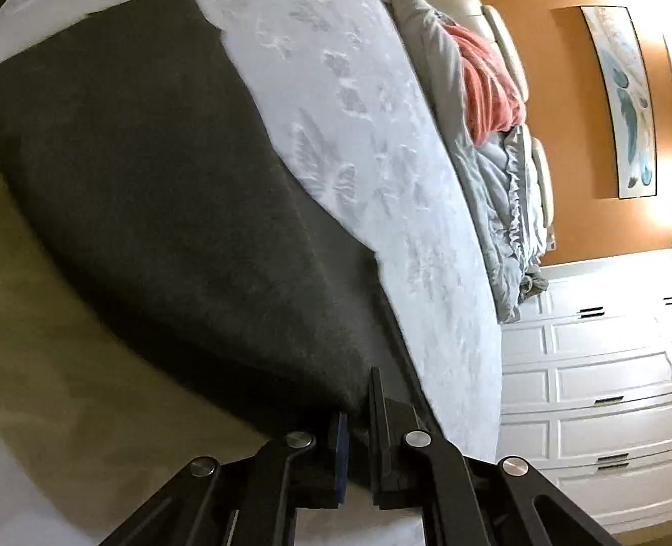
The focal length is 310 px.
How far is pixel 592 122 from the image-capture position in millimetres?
1268

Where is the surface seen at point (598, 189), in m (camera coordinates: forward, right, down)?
(1.504, 1.760, -0.633)

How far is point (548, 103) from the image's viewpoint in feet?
4.378

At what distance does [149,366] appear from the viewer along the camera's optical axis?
0.130 m

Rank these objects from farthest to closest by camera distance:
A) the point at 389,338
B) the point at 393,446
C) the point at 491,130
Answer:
the point at 491,130, the point at 389,338, the point at 393,446

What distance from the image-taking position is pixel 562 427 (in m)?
1.271

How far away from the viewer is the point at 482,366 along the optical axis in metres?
0.851

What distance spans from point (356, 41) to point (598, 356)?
2128 millimetres

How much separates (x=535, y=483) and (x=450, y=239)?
0.714 m

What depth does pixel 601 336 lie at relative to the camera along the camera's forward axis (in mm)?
1488

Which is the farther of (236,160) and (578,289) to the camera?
(578,289)

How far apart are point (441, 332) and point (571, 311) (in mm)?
1938

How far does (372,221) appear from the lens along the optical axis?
1.182ft

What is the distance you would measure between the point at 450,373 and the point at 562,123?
1821 millimetres

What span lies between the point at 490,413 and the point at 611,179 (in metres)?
1.811

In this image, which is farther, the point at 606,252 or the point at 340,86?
the point at 606,252

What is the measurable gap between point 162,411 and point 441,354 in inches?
18.78

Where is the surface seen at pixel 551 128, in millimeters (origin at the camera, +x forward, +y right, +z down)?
(1425, 1286, -937)

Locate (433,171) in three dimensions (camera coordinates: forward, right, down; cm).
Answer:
(69.9, 22.9, -25.0)

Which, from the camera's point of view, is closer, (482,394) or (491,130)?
(482,394)

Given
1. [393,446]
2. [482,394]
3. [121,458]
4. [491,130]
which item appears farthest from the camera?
[491,130]

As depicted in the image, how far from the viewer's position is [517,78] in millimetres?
1201

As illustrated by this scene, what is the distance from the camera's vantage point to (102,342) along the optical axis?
0.370 feet
